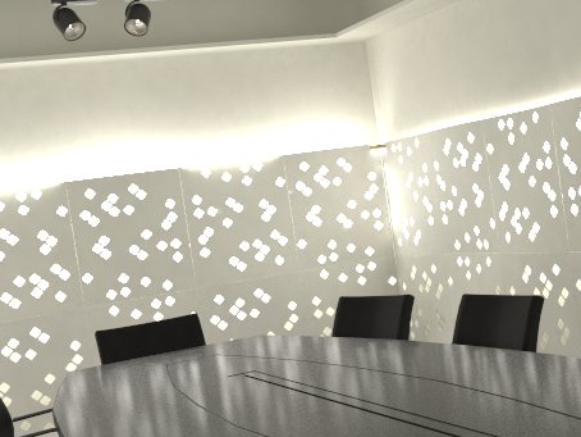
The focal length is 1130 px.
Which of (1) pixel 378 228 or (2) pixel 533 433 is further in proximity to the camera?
(1) pixel 378 228

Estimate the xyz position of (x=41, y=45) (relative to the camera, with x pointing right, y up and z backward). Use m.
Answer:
(-1.29, 0.90, -6.06)

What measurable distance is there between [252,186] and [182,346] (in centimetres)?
187

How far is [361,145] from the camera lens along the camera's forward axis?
650 centimetres

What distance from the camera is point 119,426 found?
2.85m

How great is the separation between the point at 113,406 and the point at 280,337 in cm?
112

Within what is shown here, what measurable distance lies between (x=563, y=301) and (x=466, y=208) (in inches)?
32.3

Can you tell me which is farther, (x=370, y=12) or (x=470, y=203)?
(x=370, y=12)

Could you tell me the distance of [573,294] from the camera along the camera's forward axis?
4893 mm

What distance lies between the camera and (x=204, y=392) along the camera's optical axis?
10.4 ft

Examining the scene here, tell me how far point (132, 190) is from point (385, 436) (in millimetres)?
4116

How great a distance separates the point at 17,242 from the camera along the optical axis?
19.2ft

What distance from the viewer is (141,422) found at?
9.38 ft

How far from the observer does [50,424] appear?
6.00 meters

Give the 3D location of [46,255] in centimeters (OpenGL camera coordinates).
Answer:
(-123, -19, -589)

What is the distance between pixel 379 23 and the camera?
6.07 metres

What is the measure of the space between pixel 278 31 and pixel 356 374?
376 cm

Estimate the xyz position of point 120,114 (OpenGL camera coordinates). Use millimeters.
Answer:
(-901, 554, -6187)

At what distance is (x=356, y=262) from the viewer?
650 cm

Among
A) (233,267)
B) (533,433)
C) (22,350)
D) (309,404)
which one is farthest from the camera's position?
(233,267)

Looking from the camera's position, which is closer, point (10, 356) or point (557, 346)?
point (557, 346)

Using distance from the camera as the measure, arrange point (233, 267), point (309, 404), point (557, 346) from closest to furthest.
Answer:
point (309, 404)
point (557, 346)
point (233, 267)

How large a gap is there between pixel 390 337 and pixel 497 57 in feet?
6.07
